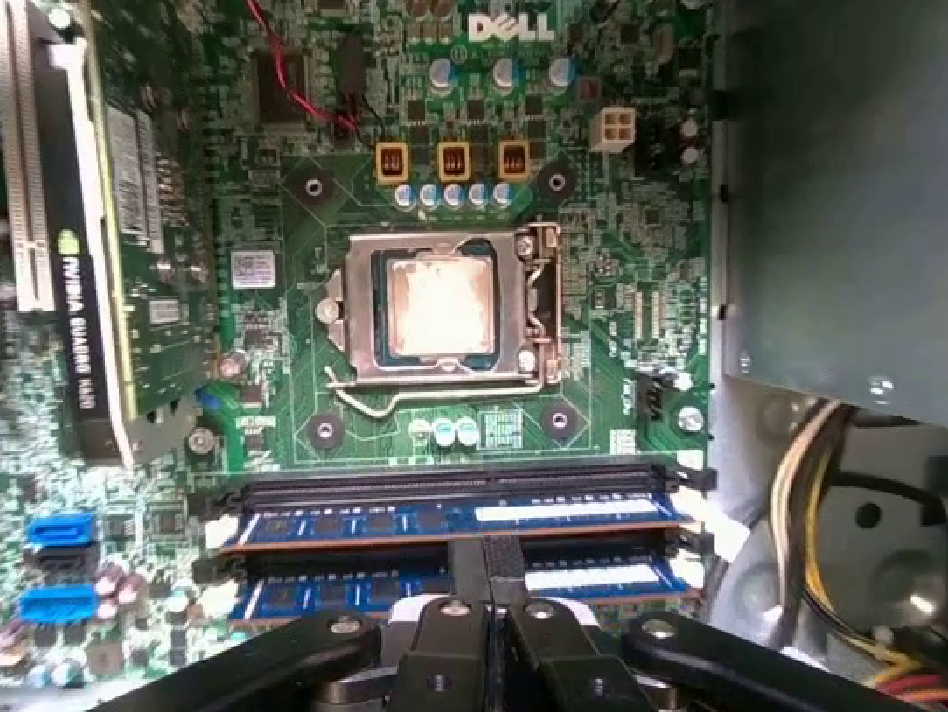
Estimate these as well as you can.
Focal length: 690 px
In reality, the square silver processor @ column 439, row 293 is 33 millimeters wide.
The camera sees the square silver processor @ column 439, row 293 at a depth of 211 millimeters.
